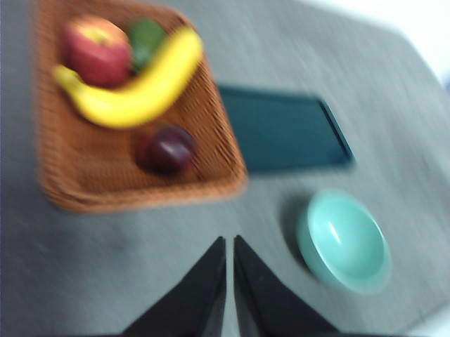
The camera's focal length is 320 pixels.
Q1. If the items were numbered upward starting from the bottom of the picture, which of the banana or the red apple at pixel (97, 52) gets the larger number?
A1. the red apple

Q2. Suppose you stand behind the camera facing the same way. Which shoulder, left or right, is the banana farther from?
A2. right

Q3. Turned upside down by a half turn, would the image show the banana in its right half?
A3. yes

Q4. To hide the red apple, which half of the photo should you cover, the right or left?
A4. left

